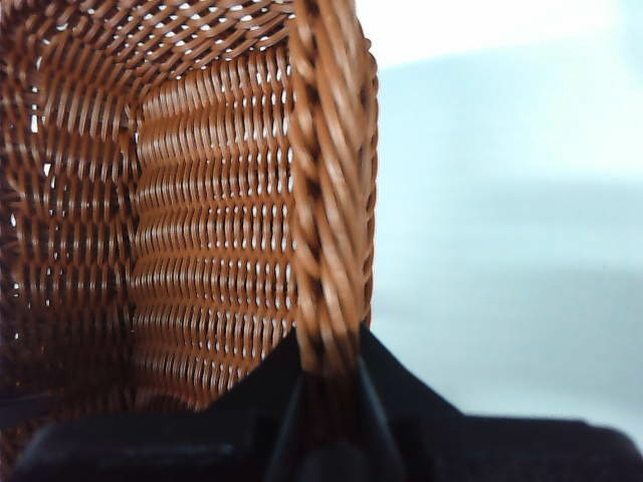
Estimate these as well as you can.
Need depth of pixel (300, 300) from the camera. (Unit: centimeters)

About 10.2 centimeters.

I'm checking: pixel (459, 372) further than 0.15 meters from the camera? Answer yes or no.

Yes.

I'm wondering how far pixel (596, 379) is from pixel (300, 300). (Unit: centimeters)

About 19.8 centimeters.

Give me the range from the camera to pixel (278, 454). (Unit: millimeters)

About 75 millimeters.

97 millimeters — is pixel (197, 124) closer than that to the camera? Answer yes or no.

No.

